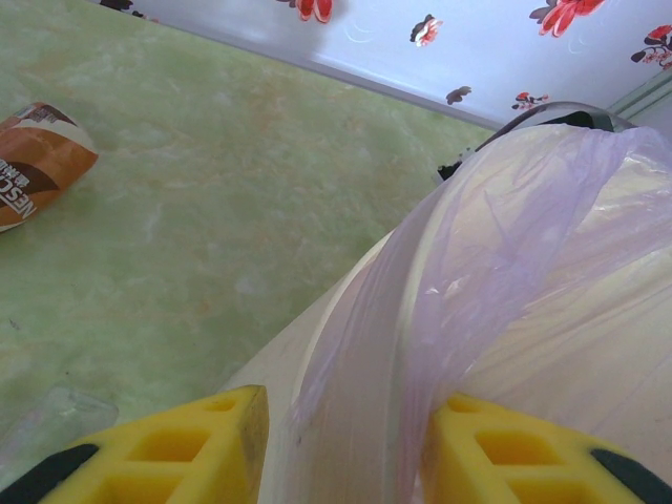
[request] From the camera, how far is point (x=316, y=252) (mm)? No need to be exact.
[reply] 439 millimeters
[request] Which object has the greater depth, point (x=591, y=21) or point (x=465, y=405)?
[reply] point (x=591, y=21)
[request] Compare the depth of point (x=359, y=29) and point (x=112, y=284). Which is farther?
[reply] point (x=359, y=29)
